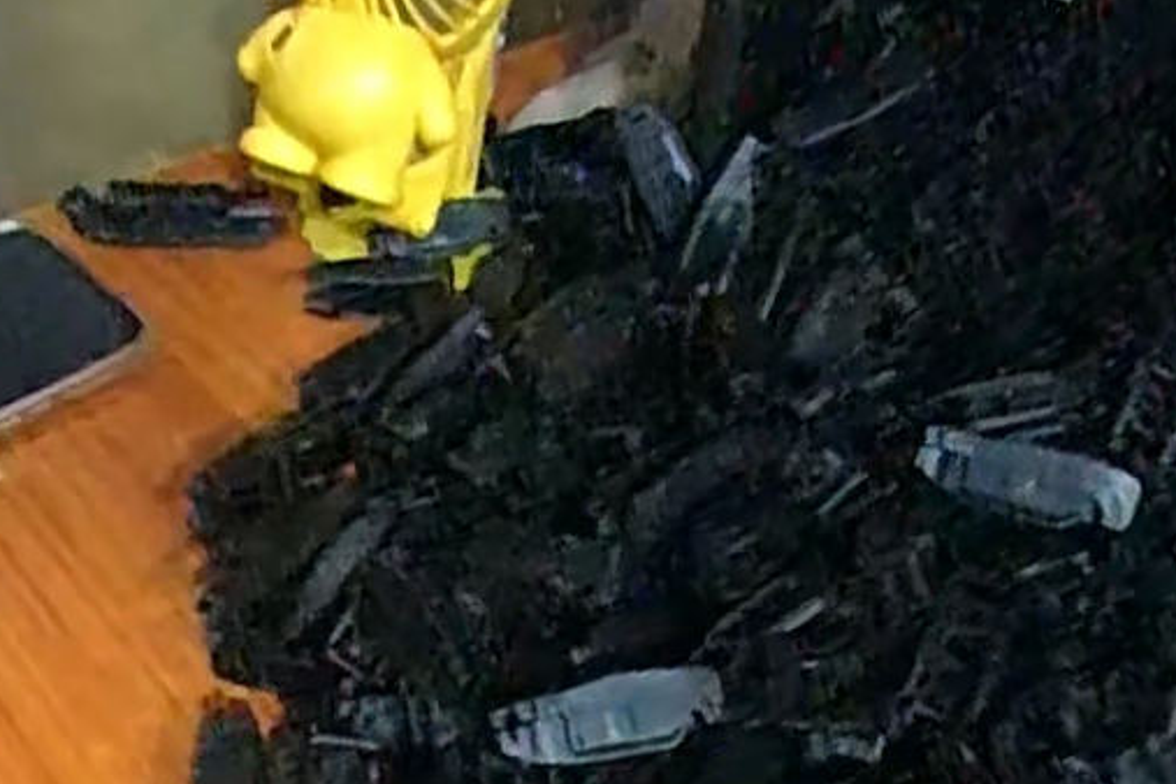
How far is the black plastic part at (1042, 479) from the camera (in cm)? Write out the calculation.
Opposite edges: (918, 449), (1137, 510)
True size ≈ 5.4 cm
Size in the image = √((1137 - 918)² + (510 - 449)²) = 227 px
Focal length ≈ 1500 px
Depth = focal length × true size / size in the image = 1500 × 5.4 / 227 = 35.7 cm
